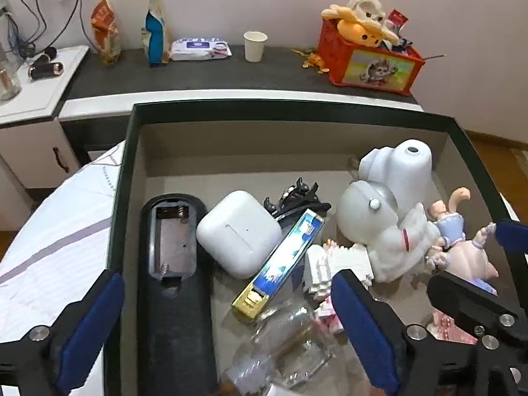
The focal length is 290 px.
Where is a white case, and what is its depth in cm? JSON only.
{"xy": [238, 231], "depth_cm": 15.6}
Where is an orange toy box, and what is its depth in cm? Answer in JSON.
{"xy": [353, 64], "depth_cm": 77.1}
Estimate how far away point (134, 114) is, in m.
0.177
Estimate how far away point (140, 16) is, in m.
0.823
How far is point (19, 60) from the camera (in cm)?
80.0
